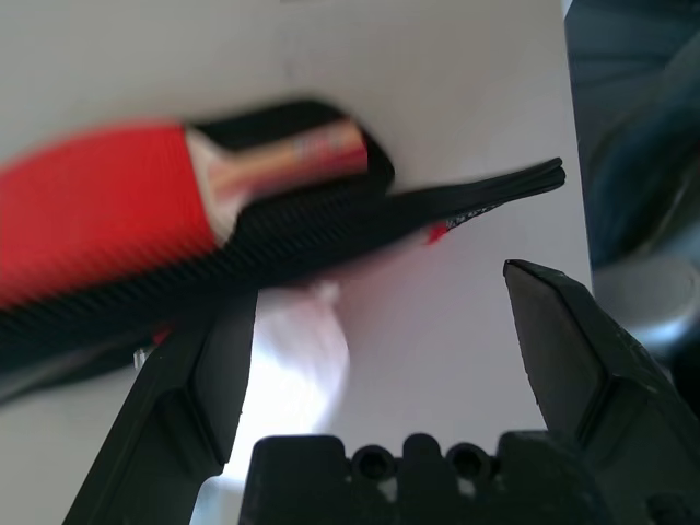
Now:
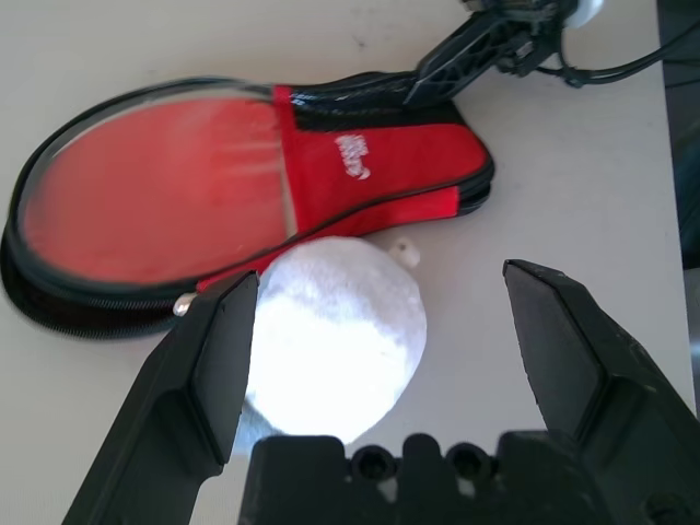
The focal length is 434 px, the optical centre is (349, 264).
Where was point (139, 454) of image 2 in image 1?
on the gripper
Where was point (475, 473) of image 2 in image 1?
on the gripper
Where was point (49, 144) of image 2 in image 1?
out of view
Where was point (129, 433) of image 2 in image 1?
on the gripper
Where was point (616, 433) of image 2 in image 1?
on the gripper
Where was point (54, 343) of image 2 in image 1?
out of view
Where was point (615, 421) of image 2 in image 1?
on the gripper
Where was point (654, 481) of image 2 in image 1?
on the gripper
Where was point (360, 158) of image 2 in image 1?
moved
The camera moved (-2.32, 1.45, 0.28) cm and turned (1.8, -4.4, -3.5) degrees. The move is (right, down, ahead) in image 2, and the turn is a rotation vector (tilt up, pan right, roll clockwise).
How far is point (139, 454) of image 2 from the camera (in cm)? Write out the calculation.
Same point in image 1: it moves with the camera, so can't triangulate
Estimated depth ≈ 6.7 cm
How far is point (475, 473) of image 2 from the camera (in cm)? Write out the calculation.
Same point in image 1: it moves with the camera, so can't triangulate
Estimated depth ≈ 6.2 cm
